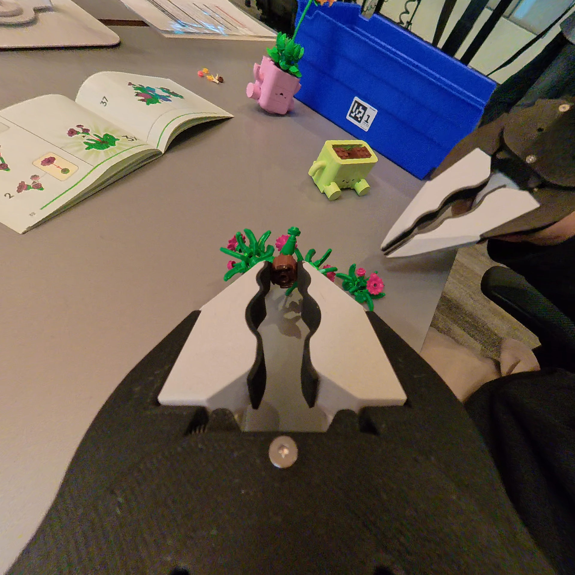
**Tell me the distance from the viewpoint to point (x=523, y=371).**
10.2 inches

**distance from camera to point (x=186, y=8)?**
18.5 inches

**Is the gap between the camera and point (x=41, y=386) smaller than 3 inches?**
no

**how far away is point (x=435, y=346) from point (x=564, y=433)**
4.6 inches

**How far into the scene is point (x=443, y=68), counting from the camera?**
16.3 inches

